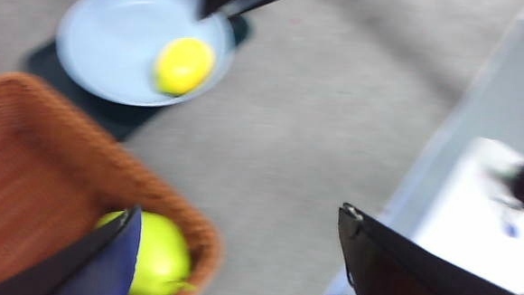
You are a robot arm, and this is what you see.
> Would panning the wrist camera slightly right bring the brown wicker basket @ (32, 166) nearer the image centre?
no
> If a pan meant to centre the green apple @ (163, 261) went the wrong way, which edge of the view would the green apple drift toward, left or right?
left
